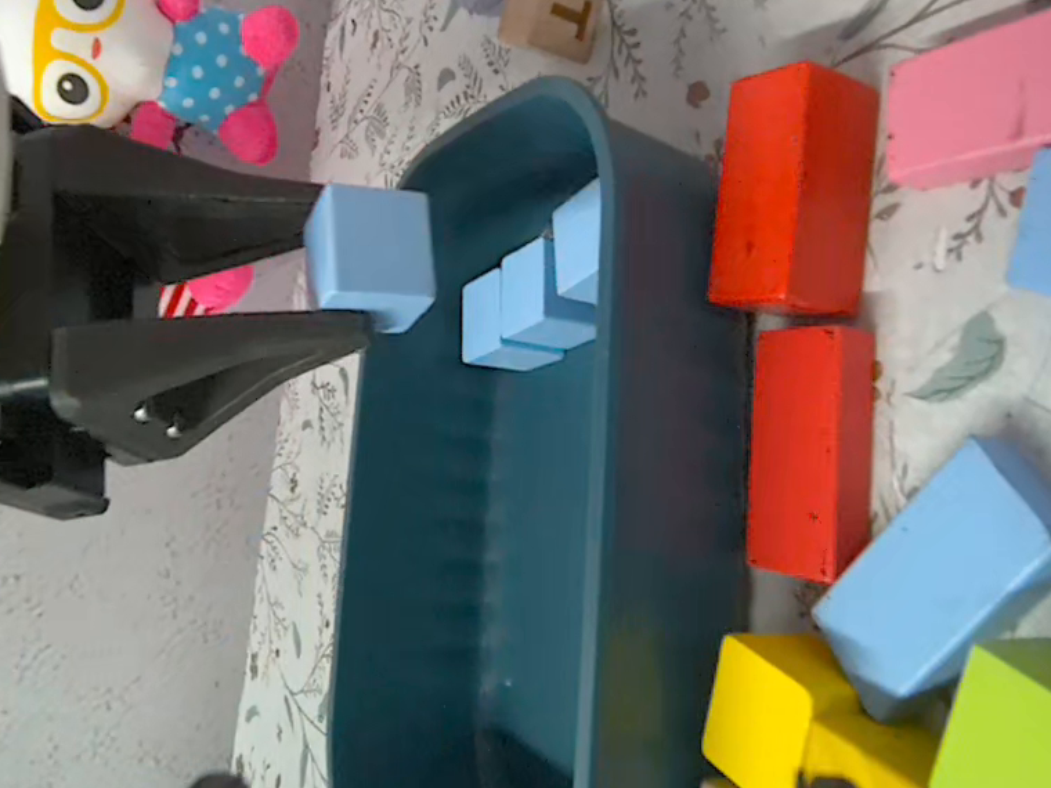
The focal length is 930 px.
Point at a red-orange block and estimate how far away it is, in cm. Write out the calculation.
Pixel: (795, 188)
Edge pixels: (782, 311), (808, 64)
Size in the image = √((808 - 782)² + (311 - 64)²) = 248 px
Actual size ≈ 6.1 cm
Distance from the camera = focal length × actual size / size in the image = 930 × 6.1 / 248 = 22.9 cm
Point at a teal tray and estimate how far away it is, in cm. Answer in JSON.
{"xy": [546, 492], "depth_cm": 36.0}
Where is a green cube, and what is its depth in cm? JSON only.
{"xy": [1044, 776], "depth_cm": 16.7}
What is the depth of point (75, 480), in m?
0.24
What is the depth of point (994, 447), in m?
0.20
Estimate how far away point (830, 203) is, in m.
0.24
